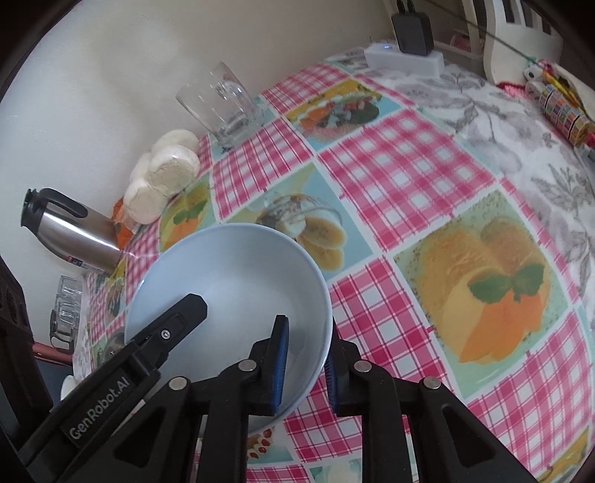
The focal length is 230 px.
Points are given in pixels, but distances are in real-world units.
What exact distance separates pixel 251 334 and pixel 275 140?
0.226 metres

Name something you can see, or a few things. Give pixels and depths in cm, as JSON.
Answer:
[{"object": "light blue bowl", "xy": [231, 297], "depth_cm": 14.7}, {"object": "table", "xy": [409, 178], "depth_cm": 16.5}]

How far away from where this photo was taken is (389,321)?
0.140 metres

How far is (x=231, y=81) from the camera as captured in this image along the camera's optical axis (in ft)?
0.655

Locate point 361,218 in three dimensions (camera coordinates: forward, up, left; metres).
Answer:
(0.172, 0.034, -0.047)

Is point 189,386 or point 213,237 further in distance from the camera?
point 213,237

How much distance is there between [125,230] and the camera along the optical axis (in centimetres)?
32.8

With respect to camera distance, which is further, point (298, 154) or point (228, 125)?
point (228, 125)

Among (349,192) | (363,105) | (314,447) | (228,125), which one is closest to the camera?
(314,447)

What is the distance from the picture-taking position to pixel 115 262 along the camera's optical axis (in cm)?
36.6

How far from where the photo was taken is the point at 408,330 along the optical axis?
0.133 m

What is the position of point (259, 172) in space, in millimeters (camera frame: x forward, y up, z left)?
(239, 101, 48)

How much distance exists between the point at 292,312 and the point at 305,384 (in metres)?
0.047

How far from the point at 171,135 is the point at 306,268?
0.332 m

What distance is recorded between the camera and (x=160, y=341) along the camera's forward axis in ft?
0.305

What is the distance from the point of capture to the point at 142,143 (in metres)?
0.346

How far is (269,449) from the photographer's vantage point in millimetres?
139

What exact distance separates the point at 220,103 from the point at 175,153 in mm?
94
